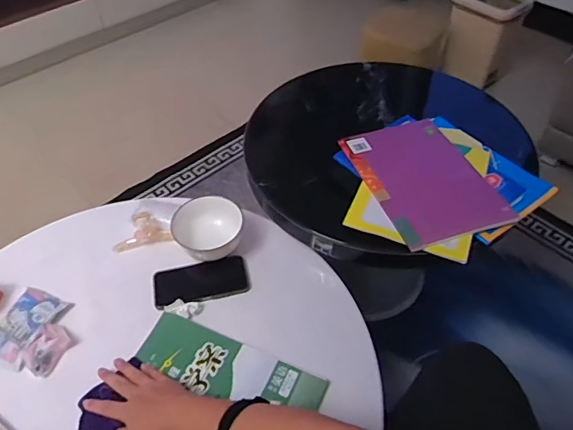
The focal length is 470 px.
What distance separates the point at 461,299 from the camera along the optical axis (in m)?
1.283

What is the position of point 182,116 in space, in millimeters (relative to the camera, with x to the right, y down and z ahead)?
(-361, -342, 1630)

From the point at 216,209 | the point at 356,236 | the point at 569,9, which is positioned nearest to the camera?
the point at 356,236

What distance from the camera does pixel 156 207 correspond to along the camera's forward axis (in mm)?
951

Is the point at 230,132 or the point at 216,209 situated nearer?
the point at 216,209

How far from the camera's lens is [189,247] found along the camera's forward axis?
0.872 meters

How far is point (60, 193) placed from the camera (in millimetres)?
1617

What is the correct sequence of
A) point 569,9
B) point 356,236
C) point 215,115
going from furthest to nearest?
point 569,9, point 215,115, point 356,236

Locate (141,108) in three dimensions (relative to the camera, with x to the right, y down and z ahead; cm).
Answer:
(-52.5, -38.4, 169.5)

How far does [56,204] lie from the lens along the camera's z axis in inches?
62.54

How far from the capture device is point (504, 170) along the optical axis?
0.897m

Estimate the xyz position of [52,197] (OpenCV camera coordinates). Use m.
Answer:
(-0.802, -0.062, 1.611)

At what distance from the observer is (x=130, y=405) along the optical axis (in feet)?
2.132

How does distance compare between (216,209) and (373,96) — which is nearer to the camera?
(216,209)

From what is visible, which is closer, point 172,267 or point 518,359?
point 172,267

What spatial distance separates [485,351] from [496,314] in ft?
2.230

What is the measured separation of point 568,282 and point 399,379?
600mm

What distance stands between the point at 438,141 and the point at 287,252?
0.394 metres

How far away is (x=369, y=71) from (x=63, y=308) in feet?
2.858

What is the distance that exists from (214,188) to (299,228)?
2.622 feet

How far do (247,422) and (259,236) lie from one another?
40.7 cm

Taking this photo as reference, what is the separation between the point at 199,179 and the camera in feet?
5.393

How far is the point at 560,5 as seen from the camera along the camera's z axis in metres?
2.180
